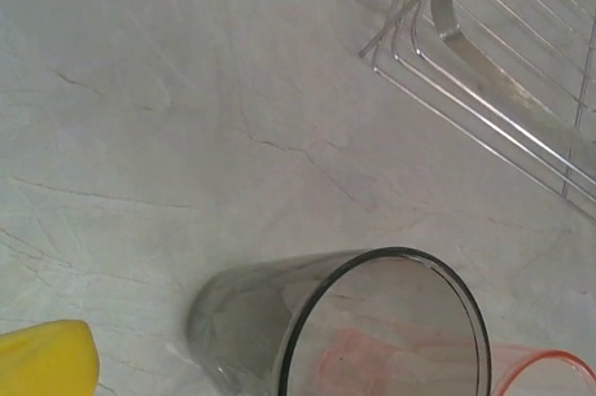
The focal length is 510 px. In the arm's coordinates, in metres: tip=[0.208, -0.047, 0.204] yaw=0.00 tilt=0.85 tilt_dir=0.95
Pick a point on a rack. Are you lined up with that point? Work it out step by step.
Rack: pixel (552, 27)
Going straight down, the gripper lands at: (134, 290)
Gap right in the picture ≈ 0.346 m
Gap up in the picture ≈ 0.220 m
Picture right, in the arm's axes = (cos(yaw), sin(yaw)) = (cos(0.00), sin(0.00)) = (1.000, 0.000)
Picture up, in the arm's axes = (-sin(yaw), cos(yaw)) = (0.000, 1.000)
Move = gap right × picture right + gap up × picture up = 0.346 × (1.000, 0.000) + 0.220 × (0.000, 1.000) = (0.346, 0.220) m
Target = tip + move = (0.208, -0.047) + (0.346, 0.220) = (0.554, 0.173) m
Distance to move = √(0.346² + 0.220²) = 0.410 m
Lined up (within 0.02 m)? 0.410 ≥ 0.02, so no
